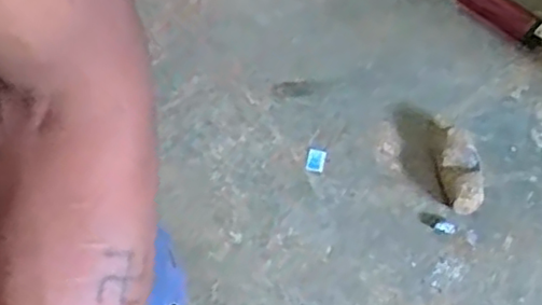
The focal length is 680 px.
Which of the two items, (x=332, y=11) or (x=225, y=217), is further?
(x=332, y=11)

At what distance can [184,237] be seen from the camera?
473 mm

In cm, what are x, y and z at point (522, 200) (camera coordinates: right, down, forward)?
(17.5, 3.4, 46.3)

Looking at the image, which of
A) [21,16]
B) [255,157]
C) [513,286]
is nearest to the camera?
[21,16]

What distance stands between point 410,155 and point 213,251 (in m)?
0.152

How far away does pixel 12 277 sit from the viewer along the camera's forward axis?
0.978ft

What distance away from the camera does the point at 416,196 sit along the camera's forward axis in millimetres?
469

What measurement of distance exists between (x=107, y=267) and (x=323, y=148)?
22.4 cm

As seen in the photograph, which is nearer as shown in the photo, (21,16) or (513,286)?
(21,16)

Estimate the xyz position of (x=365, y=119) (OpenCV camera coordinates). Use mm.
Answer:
(70, -25, 498)

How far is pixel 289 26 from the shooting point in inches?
21.09

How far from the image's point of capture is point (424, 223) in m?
0.463

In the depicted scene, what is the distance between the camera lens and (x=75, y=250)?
0.295m

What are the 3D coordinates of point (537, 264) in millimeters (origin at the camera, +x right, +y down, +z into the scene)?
(179, 76, 445)

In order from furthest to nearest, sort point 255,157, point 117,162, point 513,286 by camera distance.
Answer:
point 255,157, point 513,286, point 117,162

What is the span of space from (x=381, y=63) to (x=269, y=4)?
4.10 inches

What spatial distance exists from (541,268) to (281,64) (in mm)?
240

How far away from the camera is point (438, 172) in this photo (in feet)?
1.518

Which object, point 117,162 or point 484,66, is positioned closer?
point 117,162

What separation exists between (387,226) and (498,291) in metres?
0.085

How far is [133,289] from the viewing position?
12.26 inches

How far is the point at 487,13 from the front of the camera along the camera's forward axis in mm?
521

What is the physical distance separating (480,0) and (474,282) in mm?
223
